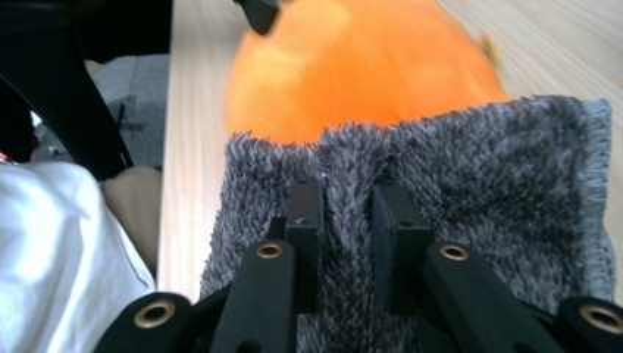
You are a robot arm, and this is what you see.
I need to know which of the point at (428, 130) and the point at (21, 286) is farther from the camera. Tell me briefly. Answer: The point at (21, 286) is more distant.
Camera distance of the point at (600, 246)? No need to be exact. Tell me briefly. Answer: Close to 10 cm.
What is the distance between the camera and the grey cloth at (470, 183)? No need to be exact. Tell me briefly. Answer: I'd estimate 10 cm.
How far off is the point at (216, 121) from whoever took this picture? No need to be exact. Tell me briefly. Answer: I'd say 24 cm.
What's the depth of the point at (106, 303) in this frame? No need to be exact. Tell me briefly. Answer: About 23 cm.
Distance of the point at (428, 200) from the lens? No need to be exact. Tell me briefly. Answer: About 10 cm.
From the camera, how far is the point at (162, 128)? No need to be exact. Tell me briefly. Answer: About 123 cm from the camera.
